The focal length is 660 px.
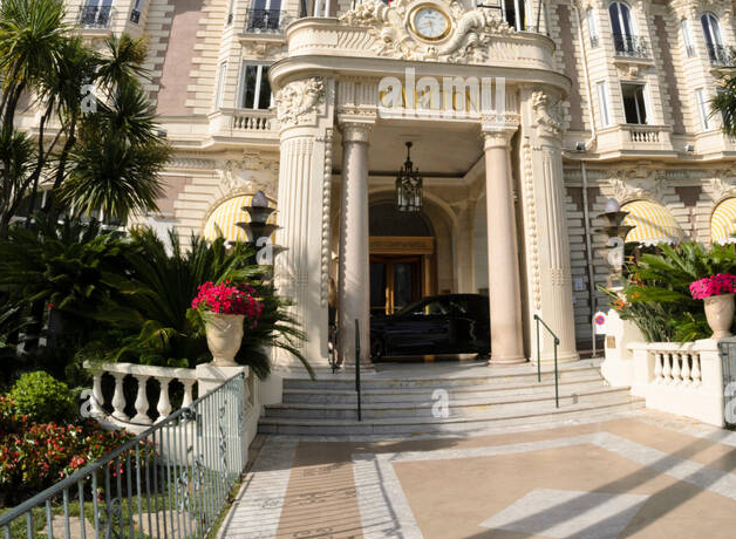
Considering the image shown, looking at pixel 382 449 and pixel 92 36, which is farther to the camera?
pixel 92 36

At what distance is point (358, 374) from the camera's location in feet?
34.6

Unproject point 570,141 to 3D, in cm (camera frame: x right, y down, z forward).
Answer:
(741, -468, 2285)

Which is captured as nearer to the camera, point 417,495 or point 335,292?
point 417,495

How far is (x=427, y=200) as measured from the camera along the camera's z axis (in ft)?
72.0

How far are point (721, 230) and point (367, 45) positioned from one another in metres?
15.4

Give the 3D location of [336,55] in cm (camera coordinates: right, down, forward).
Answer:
(-66, -469, 1391)

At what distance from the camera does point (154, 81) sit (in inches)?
874

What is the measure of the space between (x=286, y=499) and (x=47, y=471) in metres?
2.49

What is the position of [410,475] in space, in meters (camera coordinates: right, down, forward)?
(0.53, 2.25, 7.92)

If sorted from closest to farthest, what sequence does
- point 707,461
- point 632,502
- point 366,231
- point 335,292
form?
point 632,502, point 707,461, point 366,231, point 335,292

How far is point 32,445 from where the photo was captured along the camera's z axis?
7.62m

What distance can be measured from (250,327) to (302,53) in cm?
658

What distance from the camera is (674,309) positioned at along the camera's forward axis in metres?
11.5

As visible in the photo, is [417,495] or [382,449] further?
[382,449]

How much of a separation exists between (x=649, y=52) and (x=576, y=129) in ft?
15.4

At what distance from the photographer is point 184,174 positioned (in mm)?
21163

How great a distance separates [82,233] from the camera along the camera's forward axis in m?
11.7

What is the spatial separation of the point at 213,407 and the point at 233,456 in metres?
1.49

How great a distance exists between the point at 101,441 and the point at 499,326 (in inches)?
326

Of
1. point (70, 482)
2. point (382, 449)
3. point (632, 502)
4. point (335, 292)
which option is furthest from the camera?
point (335, 292)

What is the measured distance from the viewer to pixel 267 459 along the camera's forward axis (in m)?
9.20

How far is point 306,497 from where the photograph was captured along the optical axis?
7.15 meters
